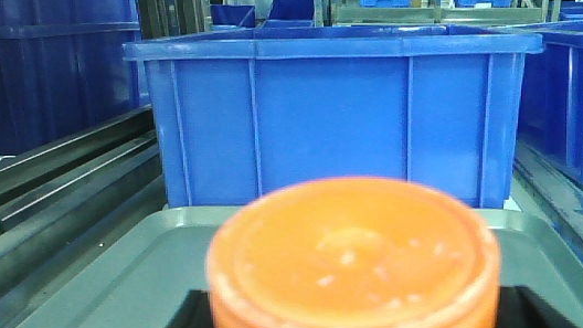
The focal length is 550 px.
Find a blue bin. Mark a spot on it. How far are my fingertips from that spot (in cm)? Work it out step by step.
Where the fingertips would meet: at (351, 311), depth ≈ 12.0 cm
Blue bin: at (252, 126), depth ≈ 49.3 cm
Ahead = object depth - fingertip depth = 49.3 - 12.0 = 37.3 cm
Right of the fingertips ≈ -8.9 cm
Down from the fingertips ≈ -7.4 cm
Straight-line distance = sqrt(ahead^2 + right^2 + down^2) = sqrt(37.3^2 + (-8.9)^2 + (-7.4)^2) = 39.1 cm
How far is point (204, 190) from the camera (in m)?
0.517
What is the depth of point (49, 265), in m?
0.443
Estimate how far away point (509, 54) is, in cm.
46.2
